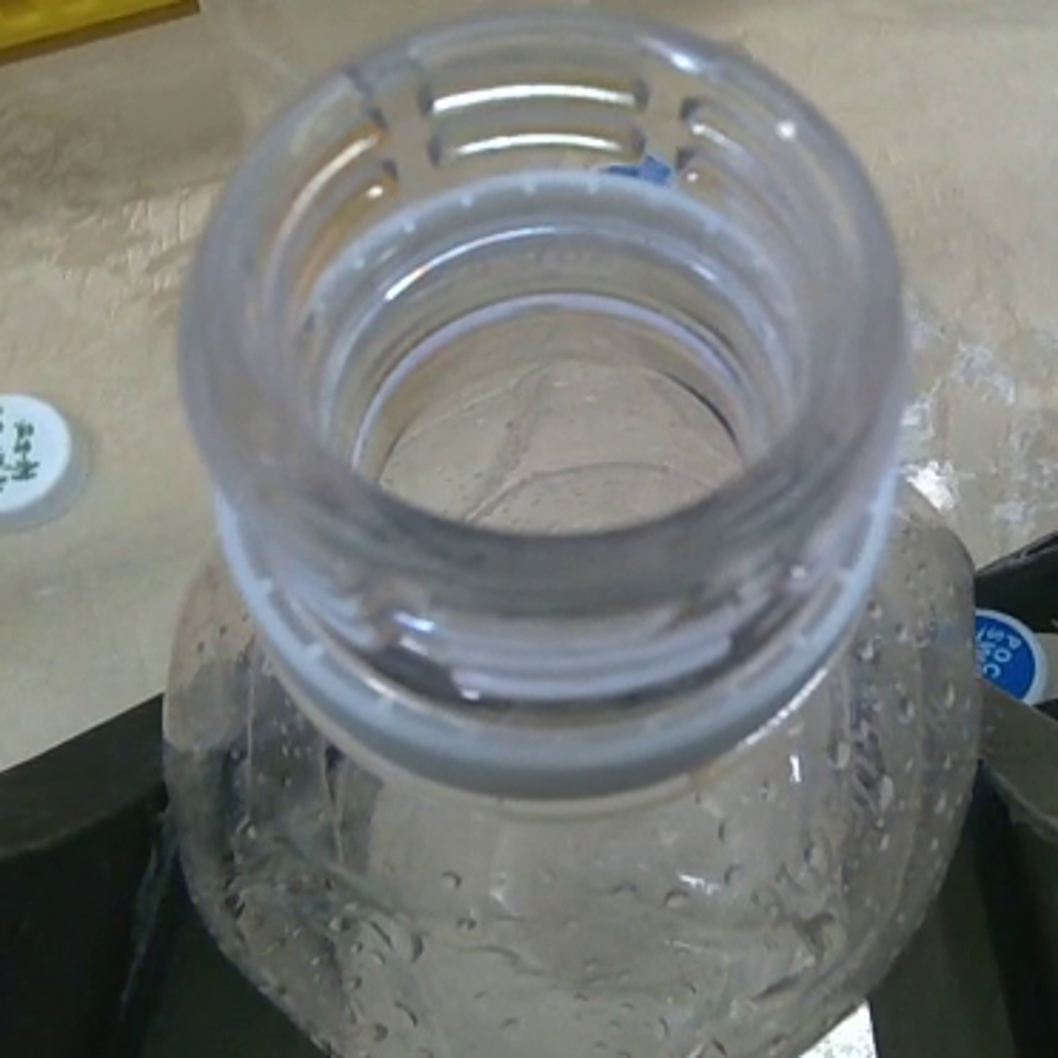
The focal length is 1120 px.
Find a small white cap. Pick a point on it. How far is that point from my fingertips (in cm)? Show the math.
Where the fingertips would meet: pixel (612, 609), depth ≈ 14.8 cm
Small white cap: pixel (7, 457), depth ≈ 24.9 cm
Forward = object depth − fingertip depth = 24.9 − 14.8 = 10.1 cm
Right of the fingertips ≈ -14.3 cm
Down from the fingertips ≈ -1.7 cm
Straight-line distance = √(forward² + right² + down²) = √(10.1² + (-14.3)² + (-1.7)²) = 17.6 cm
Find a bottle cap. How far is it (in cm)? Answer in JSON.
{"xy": [1013, 660], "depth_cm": 20.9}
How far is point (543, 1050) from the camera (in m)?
0.081
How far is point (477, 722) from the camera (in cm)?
6.9
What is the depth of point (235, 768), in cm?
8.3
